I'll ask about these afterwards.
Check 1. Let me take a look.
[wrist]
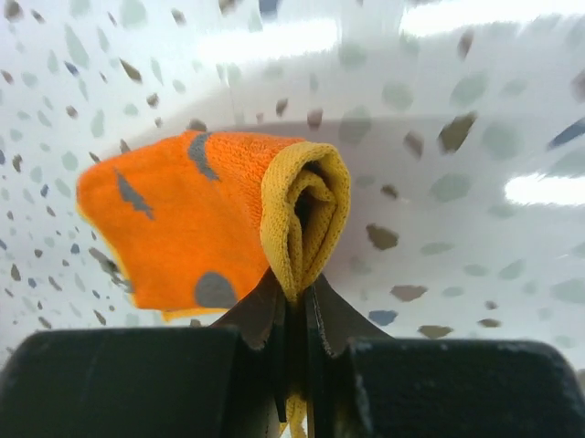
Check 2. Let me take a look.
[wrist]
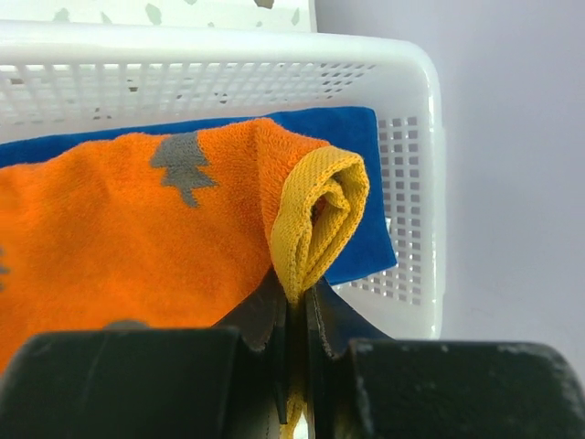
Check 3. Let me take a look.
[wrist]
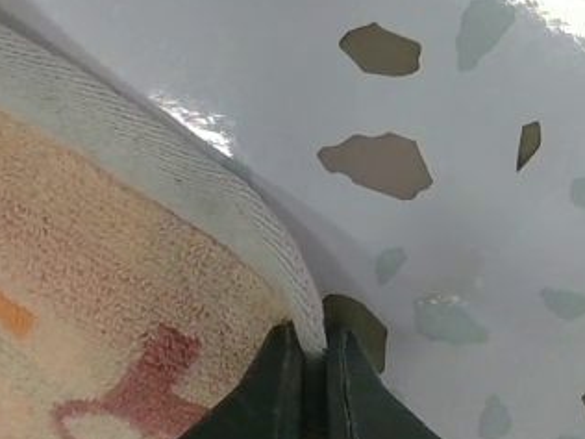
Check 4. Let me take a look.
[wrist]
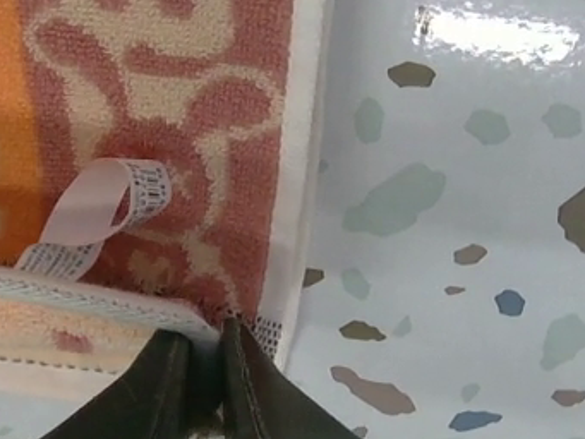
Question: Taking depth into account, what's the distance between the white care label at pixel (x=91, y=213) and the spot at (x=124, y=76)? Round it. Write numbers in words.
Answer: three centimetres

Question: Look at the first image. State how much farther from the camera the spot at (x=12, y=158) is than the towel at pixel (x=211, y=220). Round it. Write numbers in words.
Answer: nine centimetres

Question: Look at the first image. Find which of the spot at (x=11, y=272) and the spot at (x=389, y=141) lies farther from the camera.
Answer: the spot at (x=11, y=272)

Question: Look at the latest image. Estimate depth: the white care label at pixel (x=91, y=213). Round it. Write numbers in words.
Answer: fourteen centimetres

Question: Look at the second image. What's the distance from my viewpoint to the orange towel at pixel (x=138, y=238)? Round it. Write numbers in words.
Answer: sixteen centimetres

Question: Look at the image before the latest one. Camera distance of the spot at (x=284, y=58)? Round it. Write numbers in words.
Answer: thirteen centimetres

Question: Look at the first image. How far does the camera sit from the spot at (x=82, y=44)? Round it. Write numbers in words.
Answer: twenty-three centimetres

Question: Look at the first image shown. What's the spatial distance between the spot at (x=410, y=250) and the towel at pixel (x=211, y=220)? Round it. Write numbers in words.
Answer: twelve centimetres

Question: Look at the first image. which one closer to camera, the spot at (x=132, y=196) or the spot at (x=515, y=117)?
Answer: the spot at (x=515, y=117)

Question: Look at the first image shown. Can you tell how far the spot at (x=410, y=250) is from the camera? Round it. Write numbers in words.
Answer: twenty centimetres

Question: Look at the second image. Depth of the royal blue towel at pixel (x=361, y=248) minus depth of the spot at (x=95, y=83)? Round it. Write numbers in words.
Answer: twelve centimetres

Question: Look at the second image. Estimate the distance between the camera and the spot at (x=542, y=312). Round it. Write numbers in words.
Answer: twenty-five centimetres

